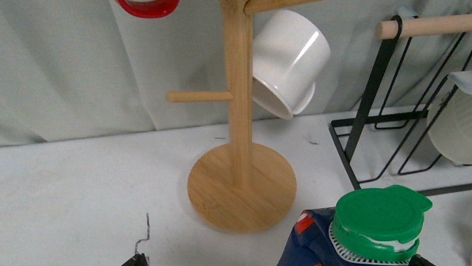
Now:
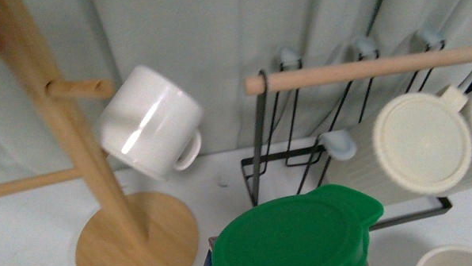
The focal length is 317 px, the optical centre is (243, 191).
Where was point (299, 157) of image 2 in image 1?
[386, 123]
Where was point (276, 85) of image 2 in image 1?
[408, 30]
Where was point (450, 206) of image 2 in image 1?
out of view
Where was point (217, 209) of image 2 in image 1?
[310, 162]
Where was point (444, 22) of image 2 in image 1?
out of view
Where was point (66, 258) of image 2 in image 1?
[176, 193]
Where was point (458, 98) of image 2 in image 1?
out of view
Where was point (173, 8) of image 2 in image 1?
out of view
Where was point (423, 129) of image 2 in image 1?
out of view
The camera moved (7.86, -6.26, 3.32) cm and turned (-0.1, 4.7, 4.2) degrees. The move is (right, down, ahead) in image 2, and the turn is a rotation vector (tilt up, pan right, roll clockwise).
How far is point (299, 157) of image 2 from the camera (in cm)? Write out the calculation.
Same point in image 1: (386, 123)
Lens distortion: small
Corrected for the turn = (386, 123) rotated by (0.1, -4.7, -4.2) degrees = (351, 116)
Shift in x = 351 − 299 = 52 px
Pixels from centre = 351 − 243 = 108 px
Depth = (focal length × move right − pixels from centre × move ahead) ÷ shift = (317 × 7.86 − 108 × 3.32) ÷ 52 = (2491.62 − 358.56) ÷ 52 = 2133.06 ÷ 52 = 41.0 cm
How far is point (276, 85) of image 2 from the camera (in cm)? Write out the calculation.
Same point in image 1: (408, 30)
Lens distortion: small
Corrected for the turn = (408, 30) rotated by (0.1, -4.7, -4.2) degrees = (365, 25)
Shift in x = 365 − 276 = 89 px
Pixels from centre = 365 − 243 = 122 px
Depth = (focal length × move right − pixels from centre × move ahead) ÷ shift = (317 × 7.86 − 122 × 3.32) ÷ 89 = (2491.62 − 405.04) ÷ 89 = 2086.58 ÷ 89 = 23.4 cm
